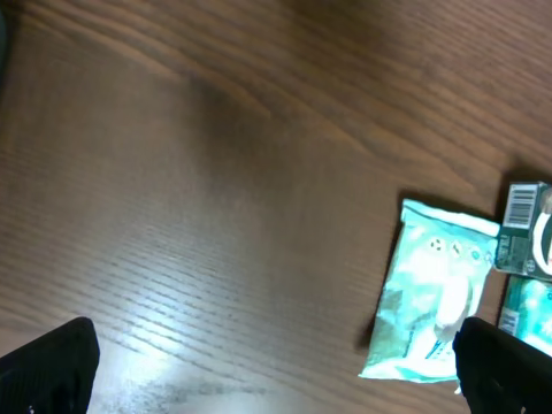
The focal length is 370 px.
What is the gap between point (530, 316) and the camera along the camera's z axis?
25.7cm

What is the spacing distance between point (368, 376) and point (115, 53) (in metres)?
0.27

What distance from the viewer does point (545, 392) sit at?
0.208 feet

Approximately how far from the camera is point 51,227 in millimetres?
239

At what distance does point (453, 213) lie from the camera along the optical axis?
262mm

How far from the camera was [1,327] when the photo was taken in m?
0.24

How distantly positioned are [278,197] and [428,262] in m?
0.11

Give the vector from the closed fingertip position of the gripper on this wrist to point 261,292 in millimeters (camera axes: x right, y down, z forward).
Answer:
(-8, 25, 164)

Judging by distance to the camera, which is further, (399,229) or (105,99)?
(399,229)

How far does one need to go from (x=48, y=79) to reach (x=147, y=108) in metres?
0.06

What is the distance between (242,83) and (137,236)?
0.406ft

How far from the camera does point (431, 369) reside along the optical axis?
24.3 centimetres

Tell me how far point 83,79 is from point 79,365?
0.677 ft

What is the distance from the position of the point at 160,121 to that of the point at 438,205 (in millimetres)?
204

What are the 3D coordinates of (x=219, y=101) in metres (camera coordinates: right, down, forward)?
(-0.038, -0.070, 0.250)

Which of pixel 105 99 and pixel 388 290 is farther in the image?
pixel 388 290

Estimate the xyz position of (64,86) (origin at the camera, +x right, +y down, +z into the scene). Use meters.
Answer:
(-0.135, -0.077, 0.237)

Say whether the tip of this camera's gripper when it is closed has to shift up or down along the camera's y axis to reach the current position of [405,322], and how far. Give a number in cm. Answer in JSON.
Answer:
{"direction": "down", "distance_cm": 4.2}

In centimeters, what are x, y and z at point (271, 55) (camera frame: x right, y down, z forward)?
(-0.3, -10.2, 25.3)

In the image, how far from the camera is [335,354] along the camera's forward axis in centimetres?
26.8

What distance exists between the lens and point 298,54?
0.26 m

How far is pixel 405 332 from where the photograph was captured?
0.24 m

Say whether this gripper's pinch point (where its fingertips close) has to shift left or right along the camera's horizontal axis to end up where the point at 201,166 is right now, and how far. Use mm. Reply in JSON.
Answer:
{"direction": "left", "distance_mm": 48}

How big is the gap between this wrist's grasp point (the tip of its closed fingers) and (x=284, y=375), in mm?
189
